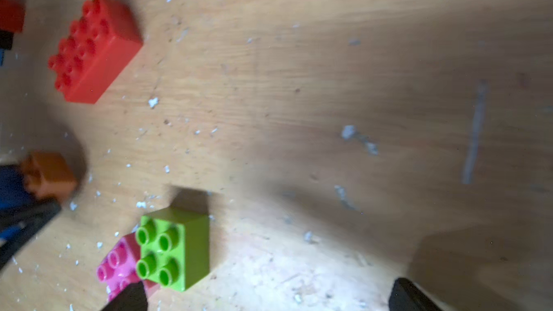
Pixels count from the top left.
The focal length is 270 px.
**Question:** Which vertical rule-of-thirds line is the small square pink plastic brick at (115, 271) farther from: left or right?
**Answer:** right

**Question:** Suppose a toy car drives from the green brick at (178, 263) straight to the photo's right side. Does it have to cross the middle of the photo?
**Answer:** yes

**Question:** If a spotlight crossed the photo starting at the left edge, would it light the small square pink plastic brick at (115, 271) before or after lighting the centre?
**Answer:** before

